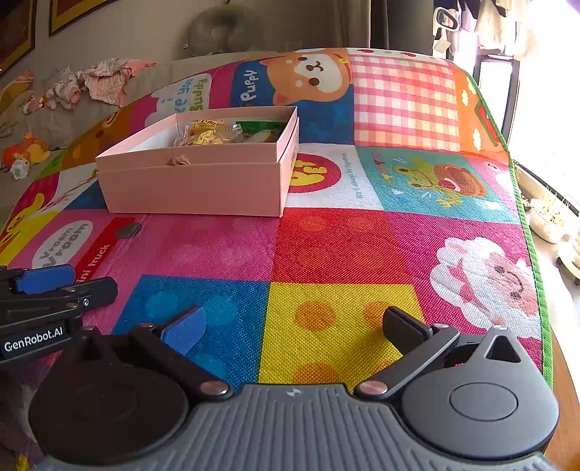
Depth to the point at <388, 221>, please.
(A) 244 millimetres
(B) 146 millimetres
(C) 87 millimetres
(A)
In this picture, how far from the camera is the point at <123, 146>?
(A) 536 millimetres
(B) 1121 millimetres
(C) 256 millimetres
(C)
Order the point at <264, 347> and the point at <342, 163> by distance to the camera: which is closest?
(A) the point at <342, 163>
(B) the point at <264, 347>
(B)
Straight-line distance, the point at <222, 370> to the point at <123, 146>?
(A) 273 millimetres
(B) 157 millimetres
(A)
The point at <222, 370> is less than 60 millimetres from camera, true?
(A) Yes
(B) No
(B)
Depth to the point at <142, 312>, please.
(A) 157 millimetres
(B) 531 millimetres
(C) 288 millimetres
(A)
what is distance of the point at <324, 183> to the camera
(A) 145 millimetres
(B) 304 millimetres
(B)
